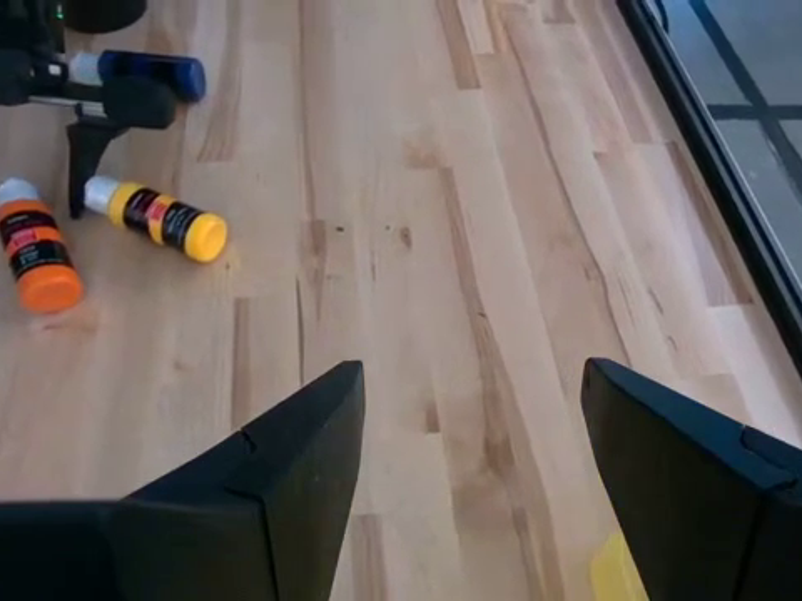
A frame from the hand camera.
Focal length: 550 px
**Sweeping across the image from its left edge, which of the white cap at (15, 189) or the yellow paint bottle at (146, 211) would the gripper draw level with first?**
the white cap

**Sweeping across the image from its left edge, which of the white cap at (15, 189) or the yellow paint bottle at (146, 211) would the gripper draw level with first?**
the white cap

**Imagine arms parked at each side of the frame. Which arm, left or right, would need to stretch less to reach the orange tube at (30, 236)?**
left

